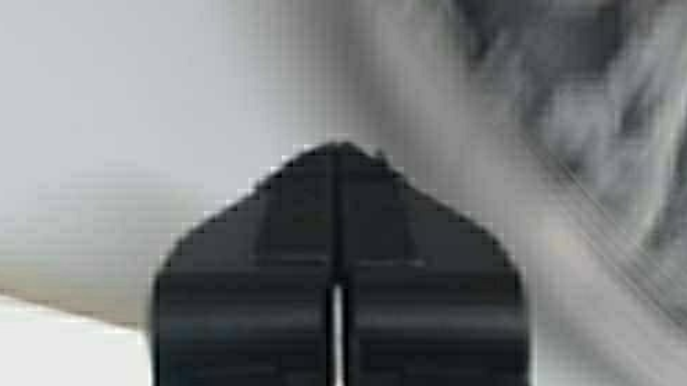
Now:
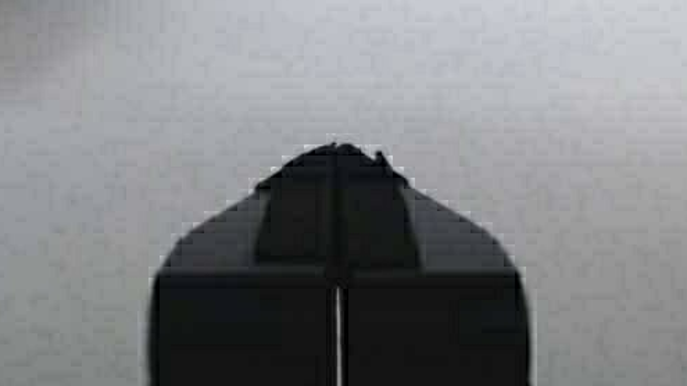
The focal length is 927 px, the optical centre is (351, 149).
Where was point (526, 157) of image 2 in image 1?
out of view
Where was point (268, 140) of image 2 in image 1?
out of view
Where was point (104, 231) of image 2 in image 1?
out of view
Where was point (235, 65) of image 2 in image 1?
out of view
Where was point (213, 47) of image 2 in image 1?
out of view
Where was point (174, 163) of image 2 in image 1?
out of view
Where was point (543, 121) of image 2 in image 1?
out of view
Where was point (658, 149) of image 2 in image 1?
out of view
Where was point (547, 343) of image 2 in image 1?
out of view
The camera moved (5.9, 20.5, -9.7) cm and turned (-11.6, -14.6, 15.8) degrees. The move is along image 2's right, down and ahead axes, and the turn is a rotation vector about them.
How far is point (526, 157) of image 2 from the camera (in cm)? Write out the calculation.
Match in image 1: out of view, so can't triangulate
Estimated depth: about 57.0 cm
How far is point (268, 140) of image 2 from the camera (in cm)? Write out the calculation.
Match in image 1: out of view, so can't triangulate
Estimated depth: about 53.4 cm
